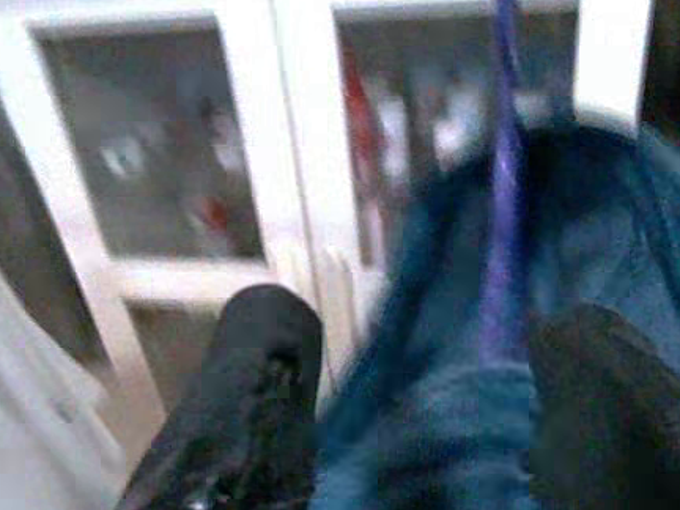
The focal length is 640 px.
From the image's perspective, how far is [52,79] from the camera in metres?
0.79

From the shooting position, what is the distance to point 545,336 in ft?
0.30

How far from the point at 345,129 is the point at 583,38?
0.26m

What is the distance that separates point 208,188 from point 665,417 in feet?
2.59

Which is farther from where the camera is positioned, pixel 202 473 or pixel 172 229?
pixel 172 229

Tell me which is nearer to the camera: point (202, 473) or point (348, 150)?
point (202, 473)

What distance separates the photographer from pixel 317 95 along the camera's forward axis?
0.68 m

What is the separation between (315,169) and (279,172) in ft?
0.15

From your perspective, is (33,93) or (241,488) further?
(33,93)

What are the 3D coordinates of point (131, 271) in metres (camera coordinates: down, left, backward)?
(0.023, 0.291, -0.913)

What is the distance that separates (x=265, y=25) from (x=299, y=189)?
181mm

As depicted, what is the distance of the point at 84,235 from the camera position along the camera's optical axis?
0.90 meters

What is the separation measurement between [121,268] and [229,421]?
2.950 feet

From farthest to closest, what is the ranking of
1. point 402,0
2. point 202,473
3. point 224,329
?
point 402,0 → point 224,329 → point 202,473

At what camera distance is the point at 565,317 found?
0.09 metres

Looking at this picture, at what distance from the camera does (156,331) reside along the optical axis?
0.96 m

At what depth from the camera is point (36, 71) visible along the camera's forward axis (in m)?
0.78

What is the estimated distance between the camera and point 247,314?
3.32 inches

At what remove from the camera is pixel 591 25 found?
55.2 centimetres

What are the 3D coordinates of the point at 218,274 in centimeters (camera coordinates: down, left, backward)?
(2.7, 16.5, -88.0)

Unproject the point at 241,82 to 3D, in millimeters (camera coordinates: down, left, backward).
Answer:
(-184, 105, -693)

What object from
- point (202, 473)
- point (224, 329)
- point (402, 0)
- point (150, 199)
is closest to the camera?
point (202, 473)

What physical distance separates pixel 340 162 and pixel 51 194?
40.8cm
